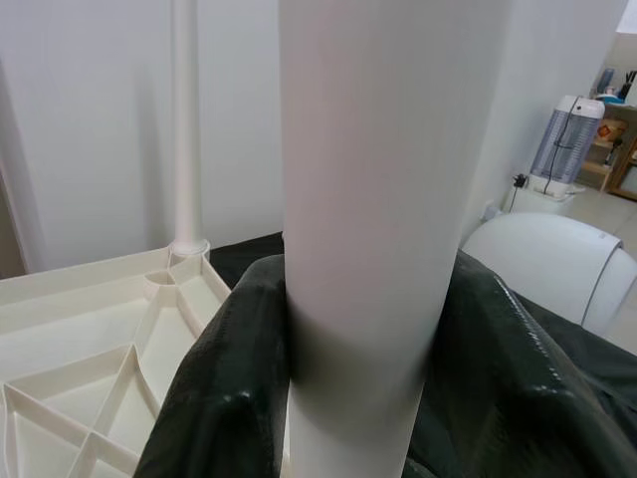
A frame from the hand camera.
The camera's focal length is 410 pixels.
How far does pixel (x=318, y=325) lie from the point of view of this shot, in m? ~0.07 metres
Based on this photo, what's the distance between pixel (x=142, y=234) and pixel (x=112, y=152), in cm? ~13 centimetres
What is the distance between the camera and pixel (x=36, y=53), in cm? ~41 centimetres
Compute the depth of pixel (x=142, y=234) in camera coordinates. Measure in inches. ~23 inches
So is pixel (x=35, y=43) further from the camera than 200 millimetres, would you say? Yes
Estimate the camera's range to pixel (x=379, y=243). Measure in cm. ~6 centimetres
